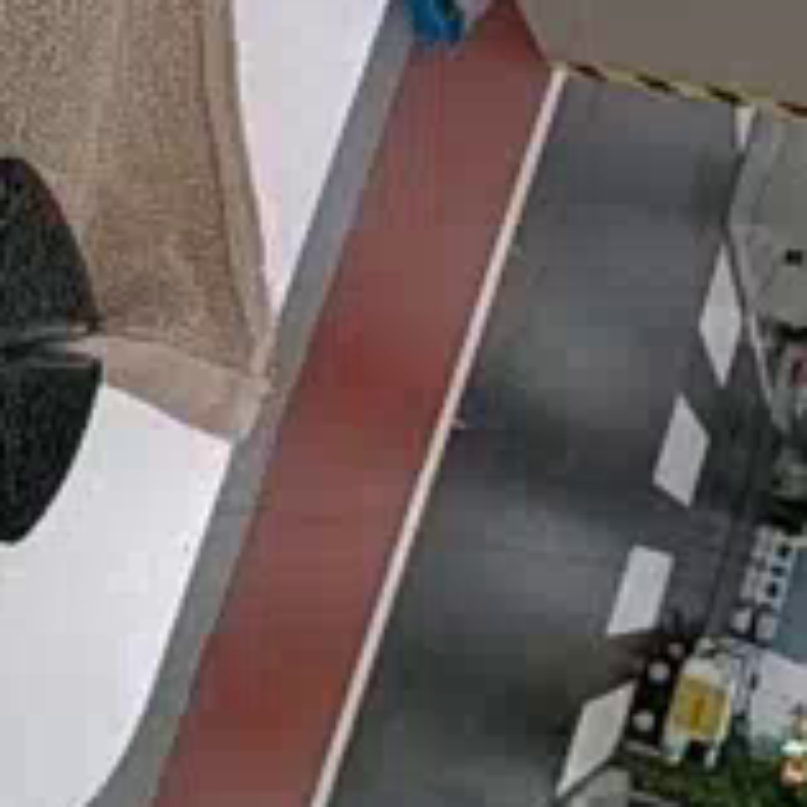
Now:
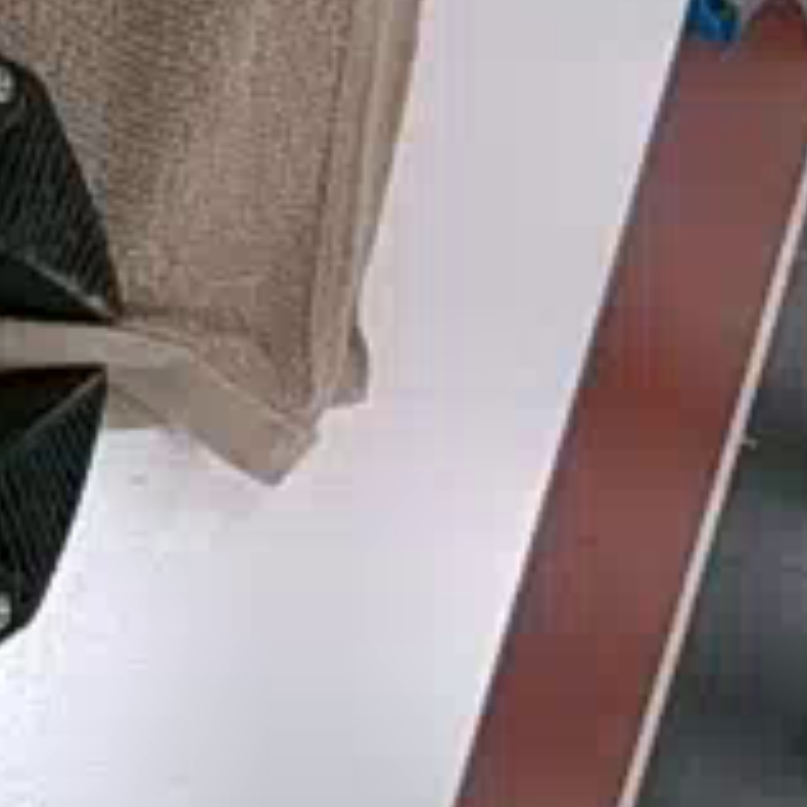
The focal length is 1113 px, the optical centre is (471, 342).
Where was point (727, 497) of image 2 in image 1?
[435, 481]
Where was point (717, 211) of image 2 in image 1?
[438, 205]
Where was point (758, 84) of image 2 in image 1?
[481, 86]
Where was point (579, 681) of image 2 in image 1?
[287, 656]
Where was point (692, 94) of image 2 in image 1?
[418, 91]
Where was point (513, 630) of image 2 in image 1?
[222, 605]
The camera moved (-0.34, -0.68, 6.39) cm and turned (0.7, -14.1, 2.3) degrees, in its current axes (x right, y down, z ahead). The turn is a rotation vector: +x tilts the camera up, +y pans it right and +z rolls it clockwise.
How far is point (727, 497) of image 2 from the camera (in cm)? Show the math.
In image 1: (435, 481)
Lens distortion: small
With the camera's turn undone = (435, 481) rotated by (-0.7, 14.1, -2.3) degrees = (719, 494)
Parallax in x = 719 − 727 = -8 px, too small to triangulate
Depth ≈ 291.7 cm
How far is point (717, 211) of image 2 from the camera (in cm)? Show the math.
In image 1: (438, 205)
Lens distortion: small
With the camera's turn undone = (438, 205) rotated by (-0.7, 14.1, -2.3) degrees = (710, 212)
Parallax in x = 710 − 717 = -7 px, too small to triangulate
Depth ≈ 245.0 cm
